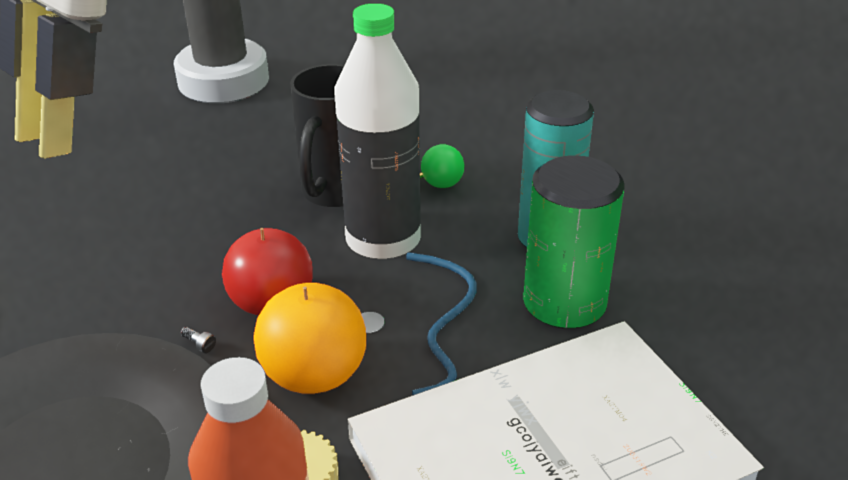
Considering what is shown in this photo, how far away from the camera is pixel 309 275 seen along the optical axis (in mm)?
716

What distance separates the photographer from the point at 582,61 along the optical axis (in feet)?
3.540

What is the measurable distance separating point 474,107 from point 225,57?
0.897 feet

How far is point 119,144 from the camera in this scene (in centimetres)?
94.0

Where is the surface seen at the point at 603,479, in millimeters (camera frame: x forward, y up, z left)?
(577, -150, -112)

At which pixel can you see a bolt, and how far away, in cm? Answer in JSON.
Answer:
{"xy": [200, 340], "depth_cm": 69.1}

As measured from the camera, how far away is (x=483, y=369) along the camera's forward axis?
0.683 metres

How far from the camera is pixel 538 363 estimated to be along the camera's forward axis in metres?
0.658

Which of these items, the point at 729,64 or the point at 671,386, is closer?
the point at 671,386

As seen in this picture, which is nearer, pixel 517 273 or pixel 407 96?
pixel 407 96

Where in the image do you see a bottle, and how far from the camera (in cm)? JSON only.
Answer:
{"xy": [379, 140], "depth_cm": 71.8}

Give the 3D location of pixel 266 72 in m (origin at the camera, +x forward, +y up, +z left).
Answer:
(1.029, 0.187, 0.175)

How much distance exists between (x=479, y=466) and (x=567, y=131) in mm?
271

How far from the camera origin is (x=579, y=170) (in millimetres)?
673

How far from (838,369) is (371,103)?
399mm

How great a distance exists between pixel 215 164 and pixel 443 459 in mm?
441

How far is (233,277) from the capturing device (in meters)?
0.697

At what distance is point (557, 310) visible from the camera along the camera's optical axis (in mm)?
703

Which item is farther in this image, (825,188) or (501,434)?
(825,188)
